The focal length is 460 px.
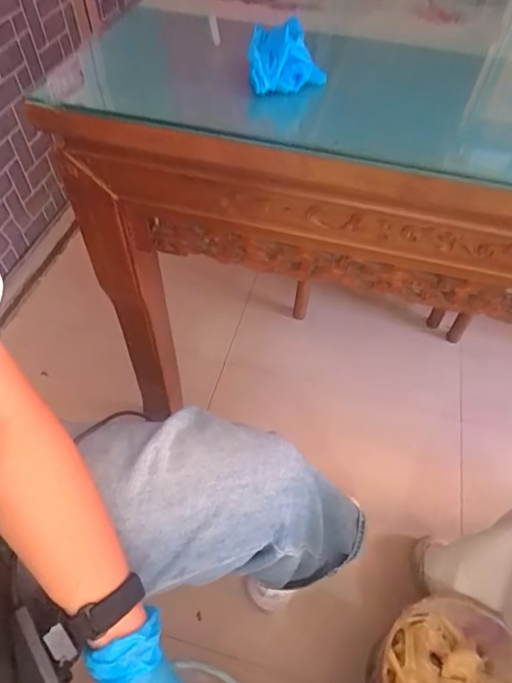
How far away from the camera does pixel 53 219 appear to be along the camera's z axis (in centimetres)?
119.9

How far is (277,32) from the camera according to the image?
16.64 inches

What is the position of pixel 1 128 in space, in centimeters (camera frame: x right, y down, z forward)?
(-55.4, -46.2, 99.2)

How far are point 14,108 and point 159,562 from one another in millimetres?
1017

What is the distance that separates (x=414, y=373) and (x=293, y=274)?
0.641m

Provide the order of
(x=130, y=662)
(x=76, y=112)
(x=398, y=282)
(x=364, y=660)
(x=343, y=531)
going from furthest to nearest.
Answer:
(x=364, y=660), (x=343, y=531), (x=398, y=282), (x=76, y=112), (x=130, y=662)

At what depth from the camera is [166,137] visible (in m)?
0.410

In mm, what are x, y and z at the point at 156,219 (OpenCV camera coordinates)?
(-114, -139, 523)

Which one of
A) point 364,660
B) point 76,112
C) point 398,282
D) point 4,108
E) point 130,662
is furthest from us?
point 4,108

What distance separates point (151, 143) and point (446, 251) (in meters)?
0.301

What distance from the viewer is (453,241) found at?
0.439 m

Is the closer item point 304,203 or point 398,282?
point 304,203

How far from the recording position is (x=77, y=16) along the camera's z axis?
110.6 centimetres

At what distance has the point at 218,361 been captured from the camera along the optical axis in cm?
106.5

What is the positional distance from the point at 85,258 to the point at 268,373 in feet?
1.819

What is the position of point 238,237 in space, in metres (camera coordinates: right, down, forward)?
(-0.019, -0.117, 0.513)

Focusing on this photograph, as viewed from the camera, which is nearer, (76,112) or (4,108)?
(76,112)

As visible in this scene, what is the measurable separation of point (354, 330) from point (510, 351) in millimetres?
382

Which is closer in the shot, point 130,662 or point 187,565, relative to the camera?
point 130,662

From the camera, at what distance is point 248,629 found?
0.791 metres

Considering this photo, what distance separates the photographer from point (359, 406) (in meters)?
1.028

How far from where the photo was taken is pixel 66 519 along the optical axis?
0.364 meters

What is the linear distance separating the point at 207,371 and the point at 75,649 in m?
0.714
